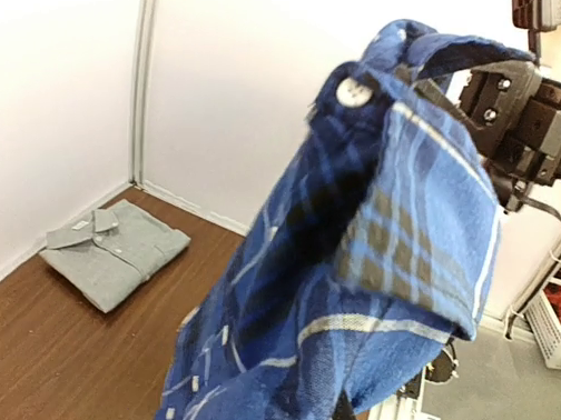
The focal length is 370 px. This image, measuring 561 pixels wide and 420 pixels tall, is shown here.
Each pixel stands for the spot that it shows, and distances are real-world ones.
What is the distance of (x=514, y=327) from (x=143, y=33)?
43.77 inches

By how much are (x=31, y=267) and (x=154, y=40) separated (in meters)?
0.557

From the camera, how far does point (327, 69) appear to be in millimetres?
654

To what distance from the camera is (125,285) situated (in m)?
0.626

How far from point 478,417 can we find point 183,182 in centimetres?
83.6

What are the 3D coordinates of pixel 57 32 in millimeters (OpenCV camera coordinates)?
(-416, -319, 553)

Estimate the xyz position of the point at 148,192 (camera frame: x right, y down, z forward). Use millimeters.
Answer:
(-338, -43, 919)

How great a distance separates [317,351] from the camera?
77mm

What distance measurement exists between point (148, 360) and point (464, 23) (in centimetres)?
76.0

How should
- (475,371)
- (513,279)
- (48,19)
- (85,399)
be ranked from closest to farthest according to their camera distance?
(85,399)
(48,19)
(475,371)
(513,279)

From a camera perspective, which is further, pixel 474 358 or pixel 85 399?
pixel 474 358

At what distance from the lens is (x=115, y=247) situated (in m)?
0.686

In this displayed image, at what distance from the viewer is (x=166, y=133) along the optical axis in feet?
2.869

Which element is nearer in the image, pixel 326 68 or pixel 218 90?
pixel 326 68

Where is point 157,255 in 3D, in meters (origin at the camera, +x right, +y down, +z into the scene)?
(-0.241, 0.087, 0.702)

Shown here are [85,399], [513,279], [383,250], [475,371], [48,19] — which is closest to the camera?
[383,250]

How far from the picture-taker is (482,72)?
20.3 centimetres

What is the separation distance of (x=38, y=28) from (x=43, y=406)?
1.993ft

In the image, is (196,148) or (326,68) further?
(196,148)

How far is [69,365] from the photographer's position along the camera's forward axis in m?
0.498

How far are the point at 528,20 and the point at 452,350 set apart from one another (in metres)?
0.657

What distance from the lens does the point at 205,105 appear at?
2.609 ft

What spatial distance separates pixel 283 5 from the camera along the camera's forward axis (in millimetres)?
629
